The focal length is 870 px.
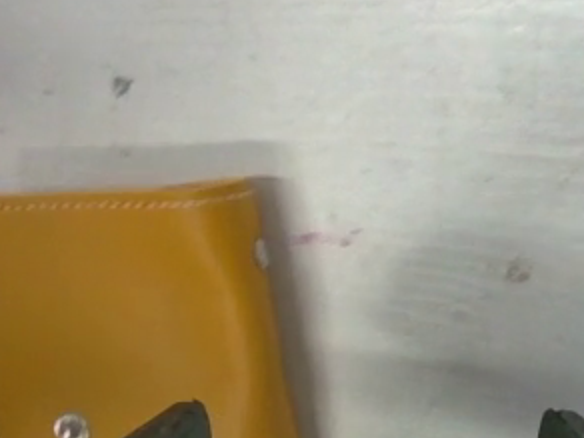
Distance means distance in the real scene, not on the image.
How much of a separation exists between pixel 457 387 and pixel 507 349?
0.014m

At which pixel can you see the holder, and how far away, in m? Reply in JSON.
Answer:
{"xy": [125, 361], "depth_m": 0.183}

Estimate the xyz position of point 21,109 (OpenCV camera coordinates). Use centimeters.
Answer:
(-6.2, -2.5, 21.2)

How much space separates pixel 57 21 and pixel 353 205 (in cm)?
7.9

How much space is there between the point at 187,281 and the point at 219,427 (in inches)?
1.22

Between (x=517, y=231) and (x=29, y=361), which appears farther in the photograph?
(x=29, y=361)

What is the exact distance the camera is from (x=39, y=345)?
0.192 meters

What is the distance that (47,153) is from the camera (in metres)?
0.211

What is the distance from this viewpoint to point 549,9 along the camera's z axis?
5.93 inches

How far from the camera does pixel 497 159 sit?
160 mm

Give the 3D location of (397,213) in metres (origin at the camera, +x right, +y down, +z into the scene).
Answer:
(0.021, -0.001, 0.171)

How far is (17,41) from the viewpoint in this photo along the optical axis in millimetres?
208

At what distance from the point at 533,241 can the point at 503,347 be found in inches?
0.88

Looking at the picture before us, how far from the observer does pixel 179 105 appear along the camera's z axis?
0.626 feet

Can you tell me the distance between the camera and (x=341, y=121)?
17.3 cm

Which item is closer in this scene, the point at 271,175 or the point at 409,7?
the point at 409,7

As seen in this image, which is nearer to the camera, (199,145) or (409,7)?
(409,7)

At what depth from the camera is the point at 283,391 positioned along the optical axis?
181 millimetres
